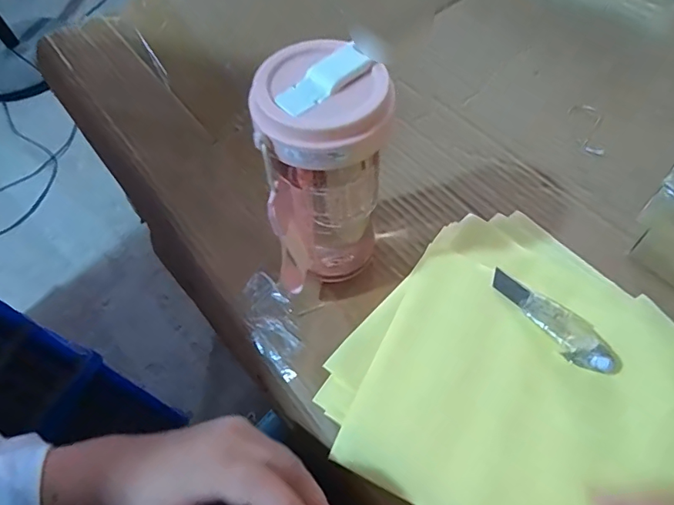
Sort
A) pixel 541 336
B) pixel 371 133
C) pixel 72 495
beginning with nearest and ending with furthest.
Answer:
pixel 371 133
pixel 72 495
pixel 541 336

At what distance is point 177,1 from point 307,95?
17.85 inches

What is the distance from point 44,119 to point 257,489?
74.36 inches

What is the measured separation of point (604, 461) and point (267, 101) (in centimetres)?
31.2

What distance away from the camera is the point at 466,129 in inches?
19.10

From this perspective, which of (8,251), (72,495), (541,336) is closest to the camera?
(72,495)

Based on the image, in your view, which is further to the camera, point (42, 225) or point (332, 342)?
point (42, 225)

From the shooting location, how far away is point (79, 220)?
1.388 meters

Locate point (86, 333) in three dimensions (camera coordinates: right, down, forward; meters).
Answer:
(-0.643, 0.209, 1.226)

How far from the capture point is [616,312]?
366mm

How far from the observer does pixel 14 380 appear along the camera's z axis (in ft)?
2.054

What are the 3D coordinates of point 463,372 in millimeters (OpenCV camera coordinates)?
(92, 87, 348)

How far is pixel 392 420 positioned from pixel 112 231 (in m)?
1.251

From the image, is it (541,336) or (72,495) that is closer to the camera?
(72,495)

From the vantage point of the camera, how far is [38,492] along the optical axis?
0.988 feet

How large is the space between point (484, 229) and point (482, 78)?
20.6 centimetres

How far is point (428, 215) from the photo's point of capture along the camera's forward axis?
0.430m

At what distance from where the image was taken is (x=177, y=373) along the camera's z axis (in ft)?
3.802

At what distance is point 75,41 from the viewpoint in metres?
0.584

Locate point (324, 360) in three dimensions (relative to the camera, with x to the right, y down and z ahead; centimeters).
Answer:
(-0.9, 8.3, 36.5)

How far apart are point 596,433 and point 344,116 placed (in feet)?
0.875

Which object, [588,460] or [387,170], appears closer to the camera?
[588,460]

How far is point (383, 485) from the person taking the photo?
1.034ft
